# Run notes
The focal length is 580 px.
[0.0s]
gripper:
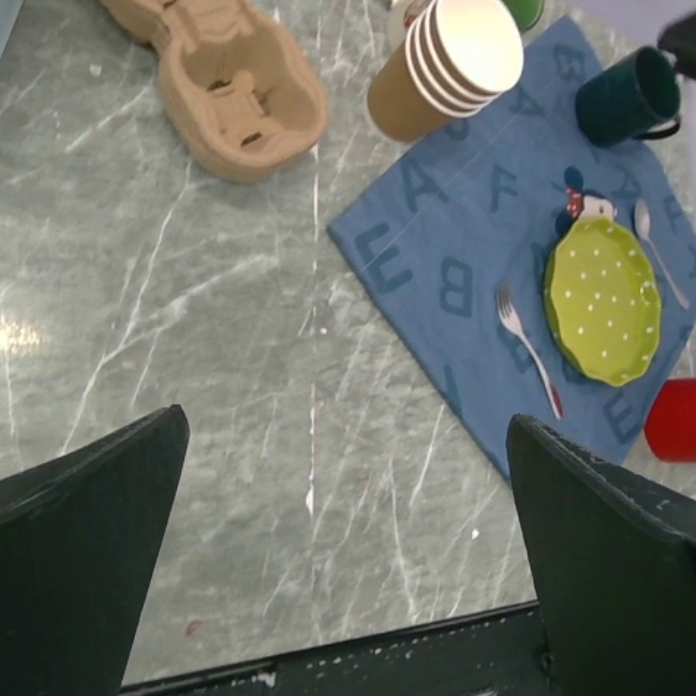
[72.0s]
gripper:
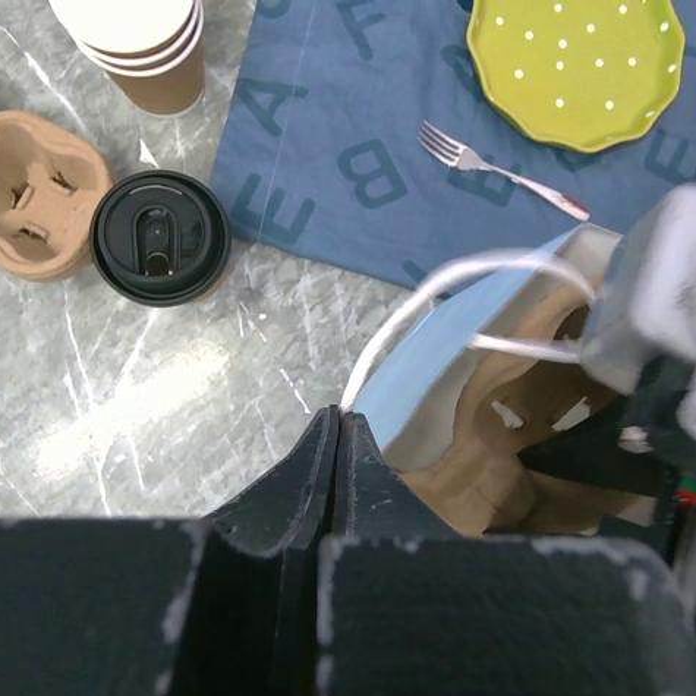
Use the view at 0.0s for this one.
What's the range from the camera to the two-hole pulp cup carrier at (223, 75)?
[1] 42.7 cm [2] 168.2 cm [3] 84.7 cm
1
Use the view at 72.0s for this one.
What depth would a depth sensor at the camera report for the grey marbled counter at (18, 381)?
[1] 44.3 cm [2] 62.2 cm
1
